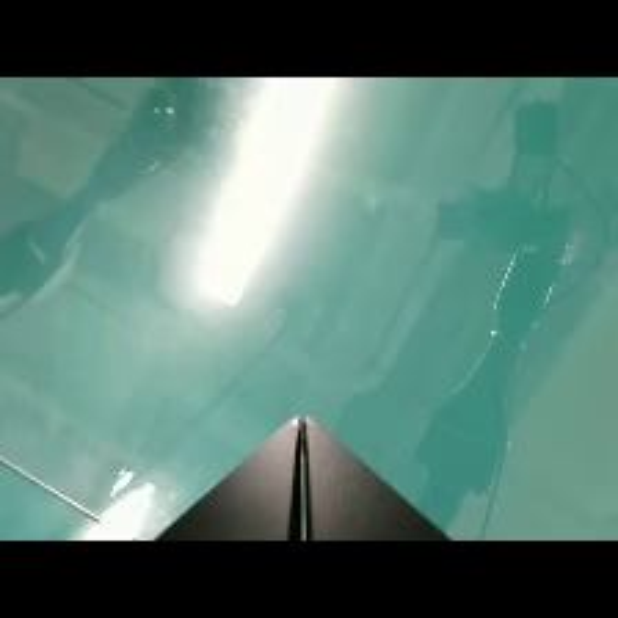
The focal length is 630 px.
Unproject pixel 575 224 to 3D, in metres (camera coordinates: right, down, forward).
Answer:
(0.172, -0.067, 0.356)

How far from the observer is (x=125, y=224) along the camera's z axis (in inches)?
17.51

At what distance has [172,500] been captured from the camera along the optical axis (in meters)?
0.496

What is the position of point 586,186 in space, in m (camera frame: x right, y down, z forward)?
(0.174, -0.086, 0.349)

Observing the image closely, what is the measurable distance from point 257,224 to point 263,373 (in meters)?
0.103

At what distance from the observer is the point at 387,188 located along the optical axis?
38.2 centimetres

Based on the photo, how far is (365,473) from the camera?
133mm

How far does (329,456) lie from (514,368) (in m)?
0.283

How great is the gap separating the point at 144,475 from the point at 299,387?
15.2 centimetres

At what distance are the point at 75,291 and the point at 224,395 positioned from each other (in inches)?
5.41

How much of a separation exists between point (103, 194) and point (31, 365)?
0.155 m

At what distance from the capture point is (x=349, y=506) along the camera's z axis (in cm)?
11.7

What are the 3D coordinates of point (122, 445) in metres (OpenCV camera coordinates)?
(-0.114, 0.080, 0.495)

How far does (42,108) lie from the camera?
0.440 meters

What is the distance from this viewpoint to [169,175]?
424 mm

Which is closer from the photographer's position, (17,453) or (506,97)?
(506,97)

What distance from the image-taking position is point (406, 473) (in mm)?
434

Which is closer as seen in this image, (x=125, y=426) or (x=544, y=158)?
(x=544, y=158)

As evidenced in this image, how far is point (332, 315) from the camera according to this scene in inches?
16.37

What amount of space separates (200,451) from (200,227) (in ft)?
0.549
